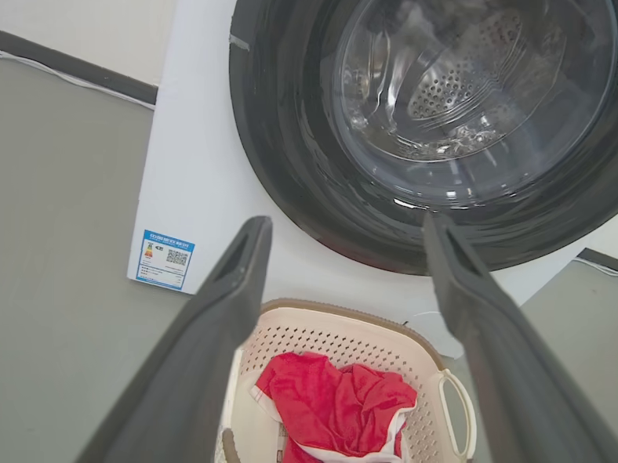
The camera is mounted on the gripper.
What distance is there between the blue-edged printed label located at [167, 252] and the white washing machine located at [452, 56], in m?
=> 0.515
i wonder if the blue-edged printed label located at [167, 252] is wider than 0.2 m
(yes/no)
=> No.
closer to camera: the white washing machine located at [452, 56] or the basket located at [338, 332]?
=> white washing machine
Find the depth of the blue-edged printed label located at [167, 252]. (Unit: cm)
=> 61.7
